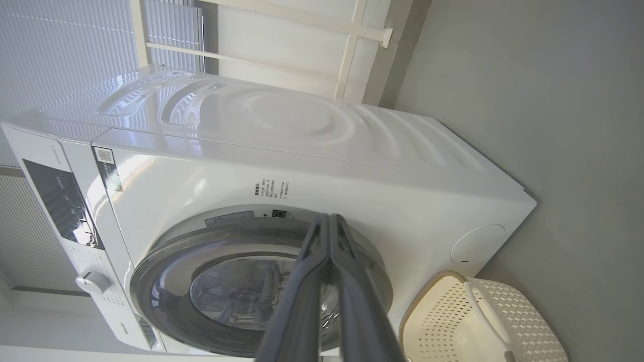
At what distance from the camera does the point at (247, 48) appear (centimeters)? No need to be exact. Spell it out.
Ninety-six centimetres.
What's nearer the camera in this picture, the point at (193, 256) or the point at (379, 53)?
The point at (193, 256).
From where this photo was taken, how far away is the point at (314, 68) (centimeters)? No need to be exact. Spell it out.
One hundred one centimetres.
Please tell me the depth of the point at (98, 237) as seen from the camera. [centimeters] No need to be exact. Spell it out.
Thirty-seven centimetres.
